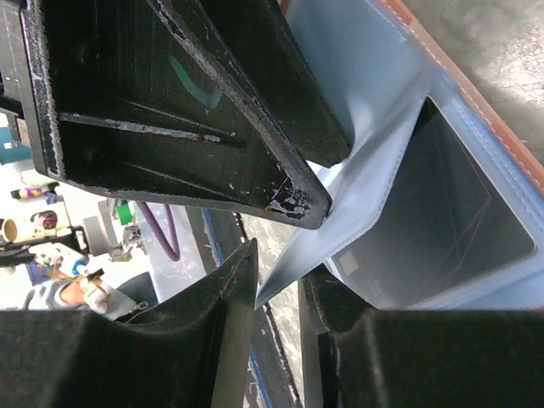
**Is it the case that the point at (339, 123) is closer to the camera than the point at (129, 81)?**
No

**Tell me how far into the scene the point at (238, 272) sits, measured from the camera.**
10.8 cm

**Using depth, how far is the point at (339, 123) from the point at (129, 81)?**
8.1 cm

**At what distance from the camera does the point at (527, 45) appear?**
9.0 cm

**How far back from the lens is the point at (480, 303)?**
12.0 cm

